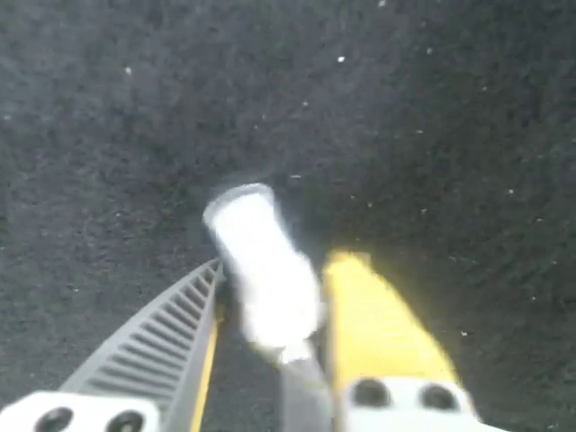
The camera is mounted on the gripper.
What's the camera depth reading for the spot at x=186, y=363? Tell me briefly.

The range from the camera to the spot at x=186, y=363 is 9.0 cm.

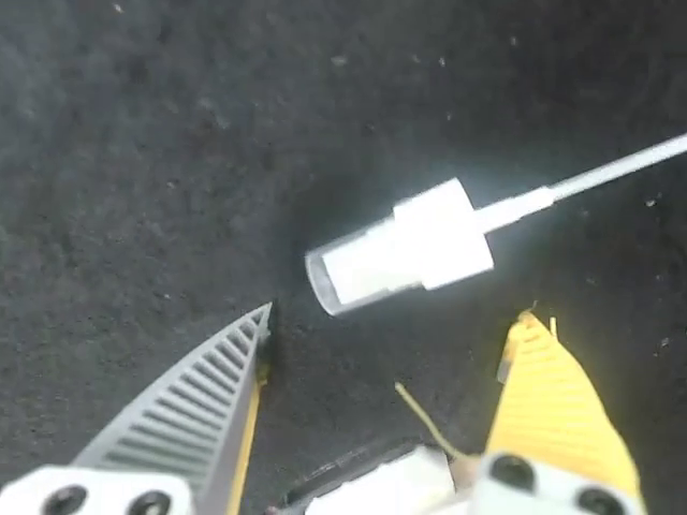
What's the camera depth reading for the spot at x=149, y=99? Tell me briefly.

The range from the camera to the spot at x=149, y=99 is 12.0 cm.

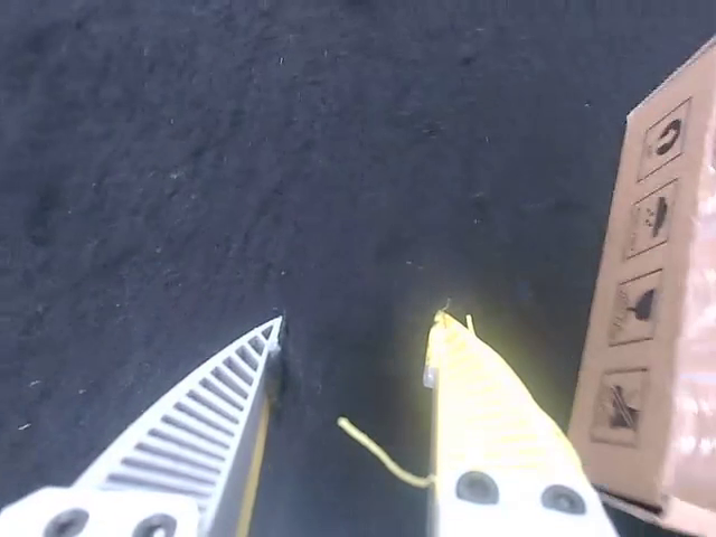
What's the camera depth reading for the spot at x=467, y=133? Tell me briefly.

The range from the camera to the spot at x=467, y=133 is 21.6 cm.

